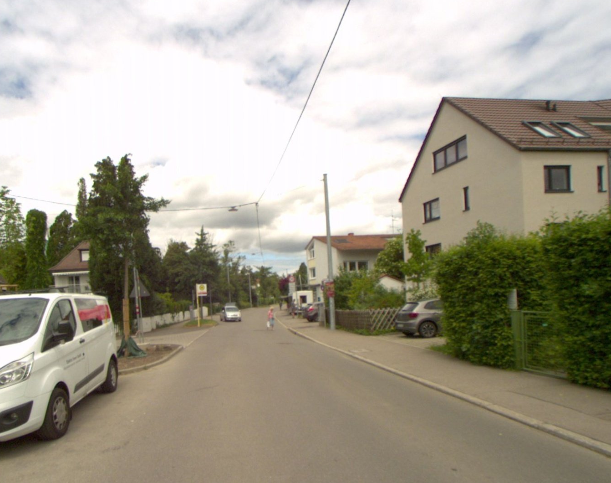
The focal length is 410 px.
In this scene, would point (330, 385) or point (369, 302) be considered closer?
point (330, 385)

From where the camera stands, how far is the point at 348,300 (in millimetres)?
24392

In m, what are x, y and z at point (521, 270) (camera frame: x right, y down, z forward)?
(4.15, 0.69, 9.37)

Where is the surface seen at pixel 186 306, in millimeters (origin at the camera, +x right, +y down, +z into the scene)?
(-13436, 7089, 44027)

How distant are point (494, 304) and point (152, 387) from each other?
7330 mm

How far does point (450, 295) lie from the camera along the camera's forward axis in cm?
1067

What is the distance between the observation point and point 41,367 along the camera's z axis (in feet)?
14.4

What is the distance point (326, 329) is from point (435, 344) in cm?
1046

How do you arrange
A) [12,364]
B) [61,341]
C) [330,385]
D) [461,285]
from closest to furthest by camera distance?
[12,364]
[61,341]
[330,385]
[461,285]

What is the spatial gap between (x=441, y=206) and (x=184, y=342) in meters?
17.6

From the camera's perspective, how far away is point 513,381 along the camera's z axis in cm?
854

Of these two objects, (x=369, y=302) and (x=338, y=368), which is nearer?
(x=338, y=368)

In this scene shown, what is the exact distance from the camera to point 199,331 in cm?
2832

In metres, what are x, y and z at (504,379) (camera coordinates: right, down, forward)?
(3.79, 2.77, 8.78)

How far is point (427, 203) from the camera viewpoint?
2936 centimetres

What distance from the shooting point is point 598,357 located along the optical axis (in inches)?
272

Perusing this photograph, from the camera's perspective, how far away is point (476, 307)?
9777 mm

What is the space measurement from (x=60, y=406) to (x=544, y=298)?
925cm

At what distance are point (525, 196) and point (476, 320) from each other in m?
14.7

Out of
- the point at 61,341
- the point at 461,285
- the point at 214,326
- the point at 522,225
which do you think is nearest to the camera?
the point at 61,341

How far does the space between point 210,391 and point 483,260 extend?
628 centimetres

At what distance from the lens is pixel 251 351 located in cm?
1508

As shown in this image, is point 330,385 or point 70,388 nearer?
point 70,388
